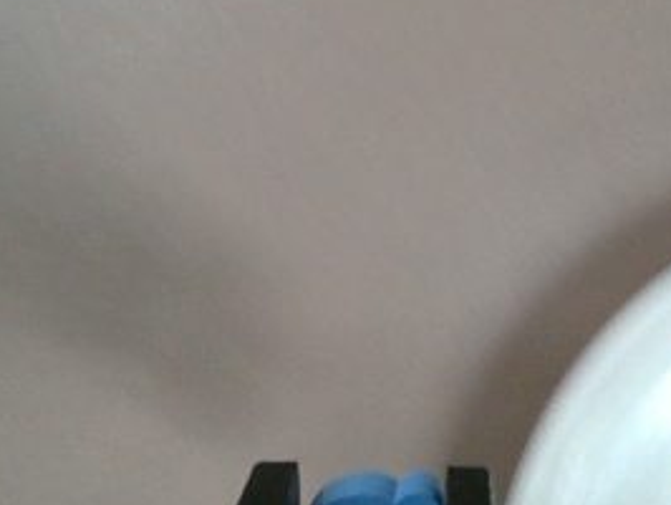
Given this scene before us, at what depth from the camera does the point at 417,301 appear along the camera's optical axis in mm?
246

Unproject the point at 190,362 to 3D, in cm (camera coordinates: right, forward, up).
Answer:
(-3.5, 24.6, -2.6)

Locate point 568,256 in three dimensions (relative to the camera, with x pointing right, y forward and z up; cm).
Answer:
(6.0, 24.6, -0.1)

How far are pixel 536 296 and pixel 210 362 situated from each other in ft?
0.27

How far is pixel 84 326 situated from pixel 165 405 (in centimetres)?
2.7

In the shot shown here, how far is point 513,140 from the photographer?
242mm

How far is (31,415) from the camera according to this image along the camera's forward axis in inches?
9.70

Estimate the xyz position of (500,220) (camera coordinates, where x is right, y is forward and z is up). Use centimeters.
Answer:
(4.2, 24.4, 0.8)

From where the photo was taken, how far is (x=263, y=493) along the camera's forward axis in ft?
0.51

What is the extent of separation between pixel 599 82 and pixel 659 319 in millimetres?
61

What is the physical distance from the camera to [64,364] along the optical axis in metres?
0.24

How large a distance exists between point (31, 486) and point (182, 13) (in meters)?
0.12

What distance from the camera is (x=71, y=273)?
0.24m

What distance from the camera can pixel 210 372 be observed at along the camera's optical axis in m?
0.25

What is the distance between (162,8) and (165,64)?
13 millimetres

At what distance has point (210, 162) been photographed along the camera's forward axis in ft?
0.79

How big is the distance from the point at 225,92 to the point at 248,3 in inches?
0.87

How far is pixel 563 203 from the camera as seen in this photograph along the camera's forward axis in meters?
0.24
